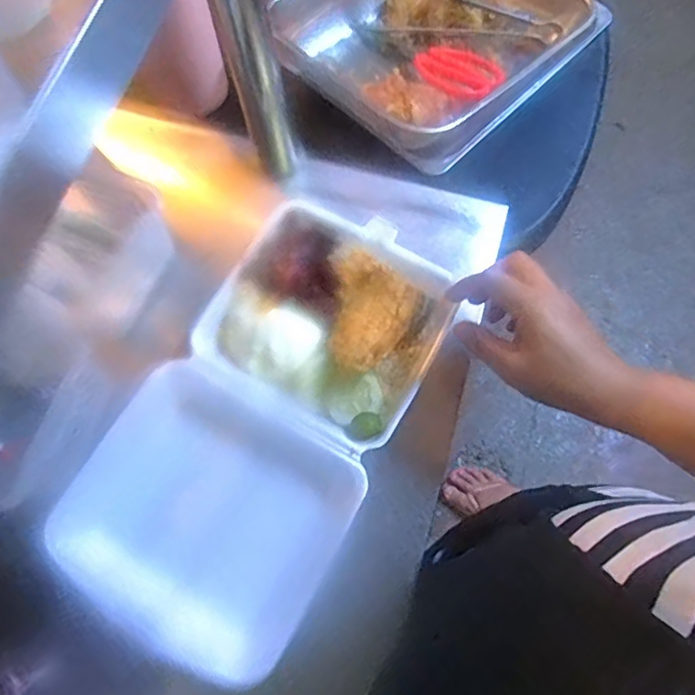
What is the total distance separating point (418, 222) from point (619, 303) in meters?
0.945

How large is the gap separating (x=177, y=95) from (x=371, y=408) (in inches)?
16.45

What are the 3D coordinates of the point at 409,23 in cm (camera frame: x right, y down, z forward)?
(7.3, -38.2, 67.3)

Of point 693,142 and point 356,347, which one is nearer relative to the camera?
point 356,347

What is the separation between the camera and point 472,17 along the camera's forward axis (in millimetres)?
688

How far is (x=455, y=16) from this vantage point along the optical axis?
26.18 inches

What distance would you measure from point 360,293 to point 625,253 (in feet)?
3.613

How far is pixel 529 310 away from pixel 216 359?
24.6cm

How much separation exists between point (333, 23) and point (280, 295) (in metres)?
0.411

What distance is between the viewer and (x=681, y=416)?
14.20 inches

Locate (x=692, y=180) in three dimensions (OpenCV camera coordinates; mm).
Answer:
(864, -417, 1429)

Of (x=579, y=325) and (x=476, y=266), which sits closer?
(x=579, y=325)

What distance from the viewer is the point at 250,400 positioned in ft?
1.536

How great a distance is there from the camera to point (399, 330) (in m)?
0.478

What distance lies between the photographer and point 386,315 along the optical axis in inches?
18.69

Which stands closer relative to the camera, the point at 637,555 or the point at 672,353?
the point at 637,555

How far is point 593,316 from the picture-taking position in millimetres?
1318

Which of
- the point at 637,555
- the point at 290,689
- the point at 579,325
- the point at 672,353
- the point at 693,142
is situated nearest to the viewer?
the point at 637,555

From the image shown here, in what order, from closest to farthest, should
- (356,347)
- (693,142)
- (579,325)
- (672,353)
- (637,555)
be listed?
(637,555) < (579,325) < (356,347) < (672,353) < (693,142)

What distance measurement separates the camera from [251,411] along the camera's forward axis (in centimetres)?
46.7

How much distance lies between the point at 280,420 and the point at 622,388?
0.812 ft

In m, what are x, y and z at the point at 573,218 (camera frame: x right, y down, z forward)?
(0.538, -0.308, 1.370)

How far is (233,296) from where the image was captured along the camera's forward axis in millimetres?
479
